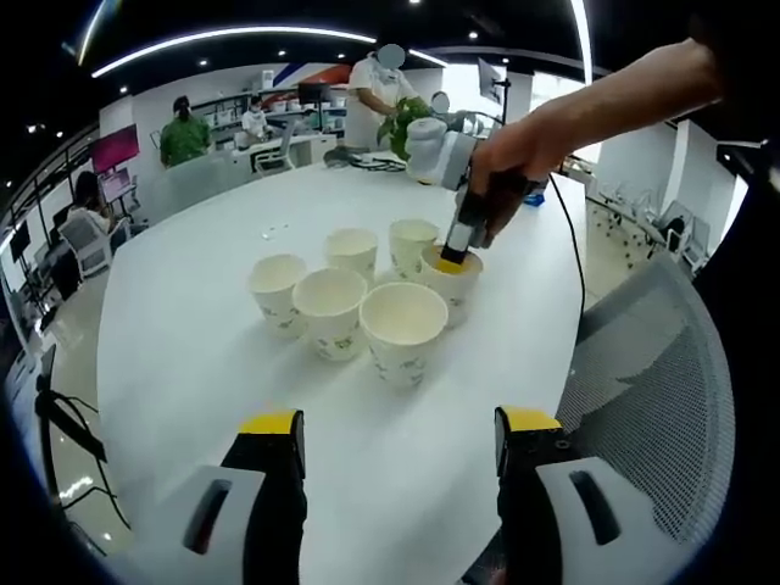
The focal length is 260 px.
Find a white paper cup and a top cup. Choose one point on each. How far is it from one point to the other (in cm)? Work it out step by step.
White paper cup: pixel (402, 313), depth ≈ 24.2 cm
Top cup: pixel (350, 249), depth ≈ 31.7 cm
Difference across the image ≈ 9.8 cm
Depth difference = 31.7 - 24.2 = 7.5 cm
Distance = √(difference across the image² + depth difference²) = √(9.8² + 7.5²) = 12.3 cm
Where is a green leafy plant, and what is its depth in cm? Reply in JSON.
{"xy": [410, 109], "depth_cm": 69.8}
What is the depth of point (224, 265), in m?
0.415
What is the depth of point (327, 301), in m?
0.251
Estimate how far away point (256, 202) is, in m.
0.688
